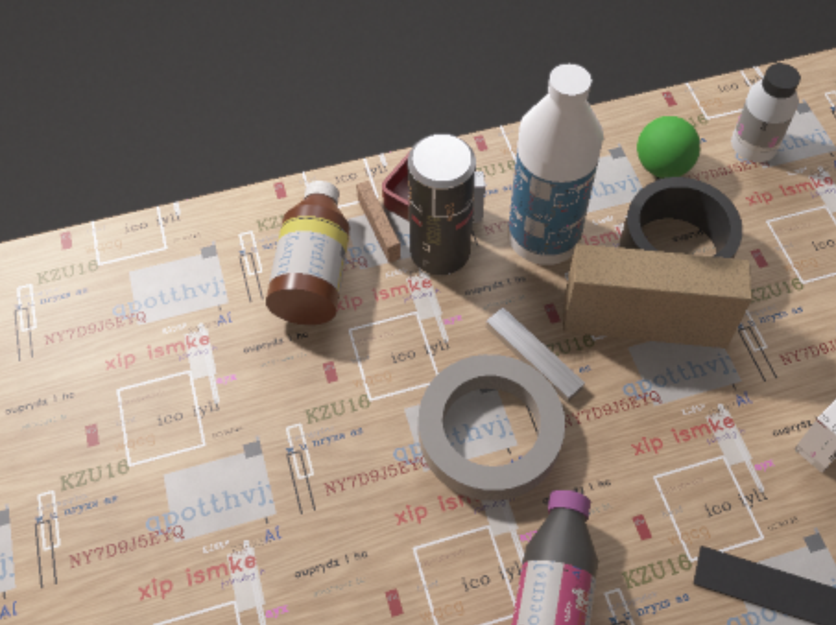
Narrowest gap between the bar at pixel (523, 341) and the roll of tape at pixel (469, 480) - 0.7 cm
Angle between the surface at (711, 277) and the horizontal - 0°
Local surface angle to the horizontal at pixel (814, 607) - 0°
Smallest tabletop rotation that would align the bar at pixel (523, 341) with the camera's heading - 41°
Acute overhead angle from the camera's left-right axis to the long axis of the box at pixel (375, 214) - 67°
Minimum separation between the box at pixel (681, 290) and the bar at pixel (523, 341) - 2.5 cm
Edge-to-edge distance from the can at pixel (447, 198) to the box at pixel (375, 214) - 0.9 cm
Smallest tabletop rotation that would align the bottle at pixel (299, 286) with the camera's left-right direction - 84°
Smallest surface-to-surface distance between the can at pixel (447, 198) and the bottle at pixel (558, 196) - 3.6 cm
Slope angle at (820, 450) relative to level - 90°
